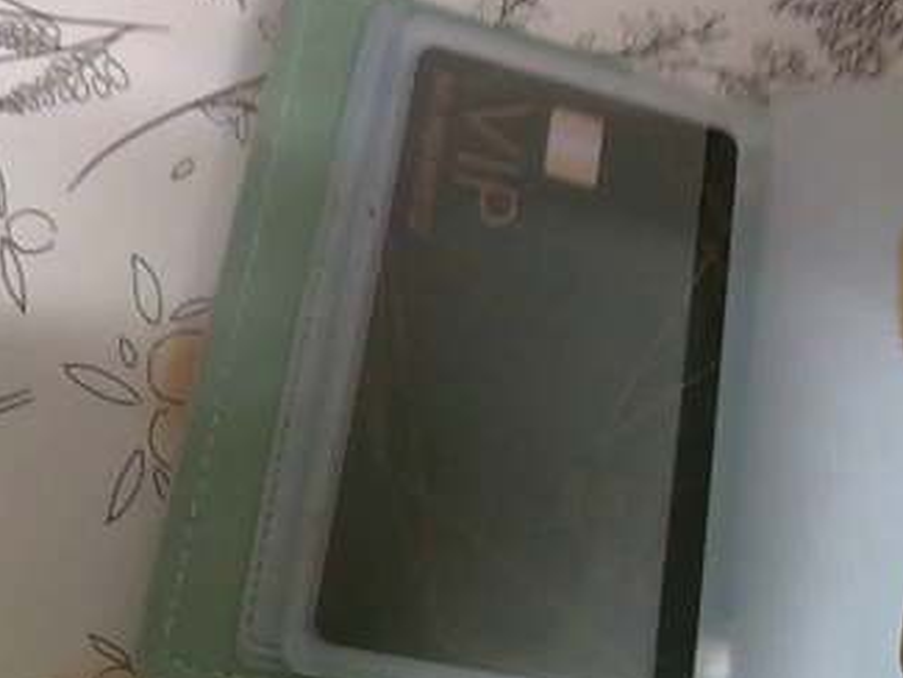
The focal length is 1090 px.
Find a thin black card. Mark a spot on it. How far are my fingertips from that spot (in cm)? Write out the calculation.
Where the fingertips would meet: at (377, 603), depth ≈ 9.4 cm
Thin black card: at (518, 532), depth ≈ 14.6 cm
Forward = object depth - fingertip depth = 14.6 - 9.4 = 5.2 cm
Right of the fingertips ≈ 2.0 cm
Down from the fingertips ≈ 1.0 cm
Distance = √(forward² + right² + down²) = √(5.2² + 2.0² + 1.0²) = 5.7 cm
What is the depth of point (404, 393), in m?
0.149
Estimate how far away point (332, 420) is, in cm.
14.7
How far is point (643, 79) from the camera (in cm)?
17.5
